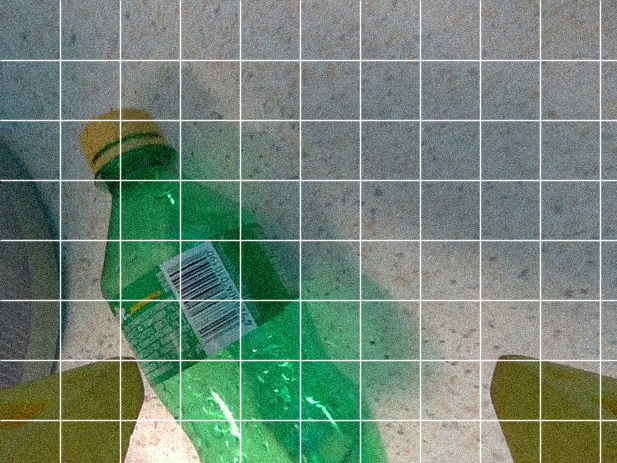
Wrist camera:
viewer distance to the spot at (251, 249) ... 125mm
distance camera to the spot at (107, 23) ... 186mm
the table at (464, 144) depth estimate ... 168mm
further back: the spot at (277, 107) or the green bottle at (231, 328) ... the spot at (277, 107)
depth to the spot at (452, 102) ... 169mm
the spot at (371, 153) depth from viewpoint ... 171mm
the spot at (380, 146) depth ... 171mm
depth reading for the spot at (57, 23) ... 189mm
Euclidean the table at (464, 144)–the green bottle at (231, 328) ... 127mm
